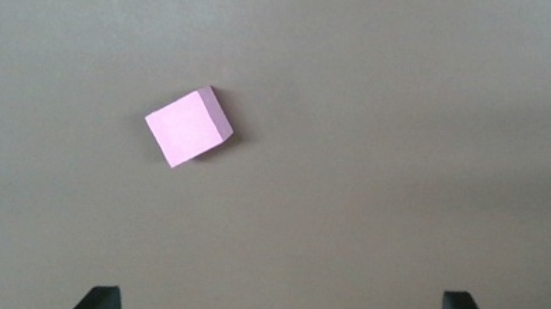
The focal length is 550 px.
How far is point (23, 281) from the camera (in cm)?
64.6
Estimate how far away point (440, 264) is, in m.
0.625
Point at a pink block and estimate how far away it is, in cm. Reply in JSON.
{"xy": [191, 125], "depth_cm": 55.5}
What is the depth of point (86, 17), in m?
0.602
